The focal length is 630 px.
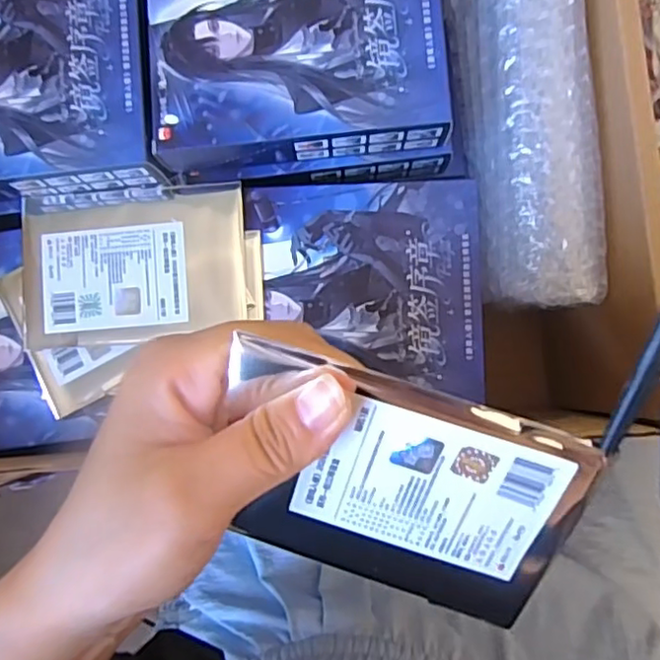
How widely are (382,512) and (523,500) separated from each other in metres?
0.038

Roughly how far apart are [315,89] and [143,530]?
0.178 meters

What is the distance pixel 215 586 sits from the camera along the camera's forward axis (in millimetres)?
465

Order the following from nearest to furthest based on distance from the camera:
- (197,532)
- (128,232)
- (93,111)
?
(197,532)
(93,111)
(128,232)

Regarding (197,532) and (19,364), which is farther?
(19,364)

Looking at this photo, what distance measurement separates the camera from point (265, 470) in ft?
0.517

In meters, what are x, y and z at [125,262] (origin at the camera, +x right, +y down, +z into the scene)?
(-0.092, -0.030, 0.271)

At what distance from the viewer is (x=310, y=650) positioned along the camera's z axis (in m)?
0.409

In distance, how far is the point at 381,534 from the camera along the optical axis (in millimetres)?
185

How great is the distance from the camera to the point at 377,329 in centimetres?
27.3

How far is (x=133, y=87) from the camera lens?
0.249m

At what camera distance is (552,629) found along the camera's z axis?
48.5 cm

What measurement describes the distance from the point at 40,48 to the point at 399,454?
22.1cm

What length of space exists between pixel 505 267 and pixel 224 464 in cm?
15.7

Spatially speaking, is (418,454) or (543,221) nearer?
(418,454)

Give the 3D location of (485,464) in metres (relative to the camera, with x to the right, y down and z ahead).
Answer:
(0.040, 0.034, 0.169)

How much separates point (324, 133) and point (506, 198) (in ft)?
0.258

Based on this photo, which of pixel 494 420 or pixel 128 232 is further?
pixel 128 232

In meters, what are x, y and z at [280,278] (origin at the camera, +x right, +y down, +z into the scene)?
(-0.023, -0.023, 0.275)

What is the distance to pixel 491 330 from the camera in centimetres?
29.5

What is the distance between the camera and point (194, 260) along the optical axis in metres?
0.271

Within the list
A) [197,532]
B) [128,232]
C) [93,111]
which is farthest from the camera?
[128,232]

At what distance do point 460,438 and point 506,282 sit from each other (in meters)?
0.114
